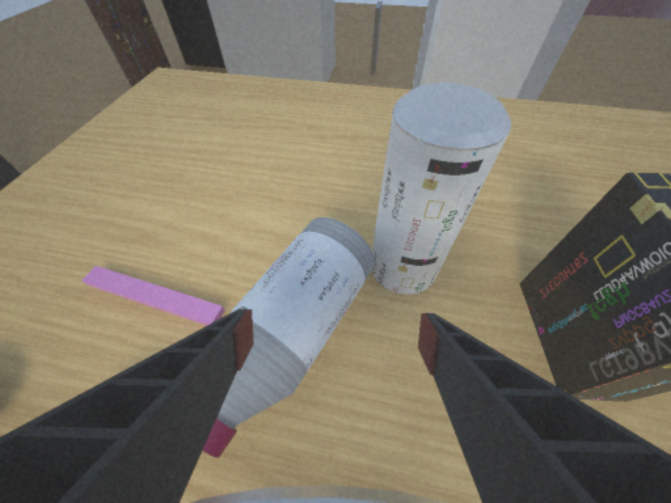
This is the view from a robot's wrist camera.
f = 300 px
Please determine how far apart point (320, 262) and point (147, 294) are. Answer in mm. 141 mm
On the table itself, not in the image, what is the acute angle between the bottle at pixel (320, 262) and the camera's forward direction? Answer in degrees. 32°
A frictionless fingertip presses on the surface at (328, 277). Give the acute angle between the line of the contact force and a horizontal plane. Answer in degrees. 59°
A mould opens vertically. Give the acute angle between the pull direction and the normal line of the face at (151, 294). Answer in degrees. 0°
